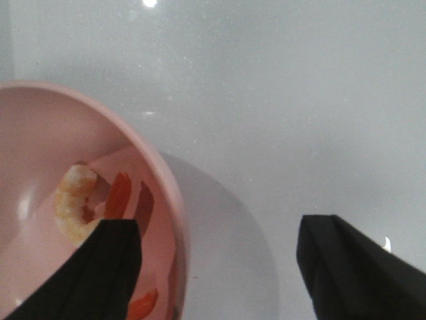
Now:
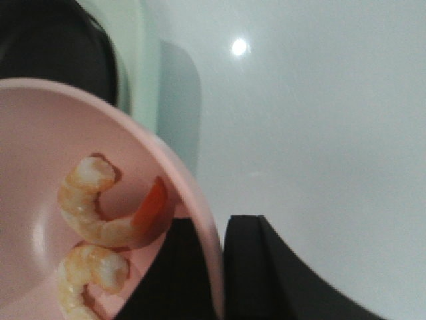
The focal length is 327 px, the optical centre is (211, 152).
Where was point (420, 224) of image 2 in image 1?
[290, 41]
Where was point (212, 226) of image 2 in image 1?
moved
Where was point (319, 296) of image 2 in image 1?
on the gripper
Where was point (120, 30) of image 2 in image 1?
out of view
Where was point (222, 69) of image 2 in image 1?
out of view
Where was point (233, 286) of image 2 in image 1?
on the gripper
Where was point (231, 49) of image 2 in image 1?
out of view
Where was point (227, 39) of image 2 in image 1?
out of view
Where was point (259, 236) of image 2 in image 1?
on the gripper
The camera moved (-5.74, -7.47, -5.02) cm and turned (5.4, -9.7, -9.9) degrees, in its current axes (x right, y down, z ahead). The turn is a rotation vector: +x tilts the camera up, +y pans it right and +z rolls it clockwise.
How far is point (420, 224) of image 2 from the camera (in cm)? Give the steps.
In image 1: (290, 41)
Lens distortion: small
With the camera's turn undone = (290, 41) rotated by (-5.4, 9.7, 9.9) degrees = (365, 89)
Disparity in y = 89 − 224 = -135 px
Pixels from centre = 89 − 152 = -63 px
Depth = (focal length × move down − pixels from centre × move ahead) / disparity = (327 × (-7.47) − (-63) × (-5.02)) / (-135) = (-2442.69 − 316.26) / (-135) = -2758.95 / (-135) = 20.4 cm
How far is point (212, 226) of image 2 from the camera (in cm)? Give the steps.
In image 1: it moved, so can't triangulate
Depth by eye ≈ 8.8 cm
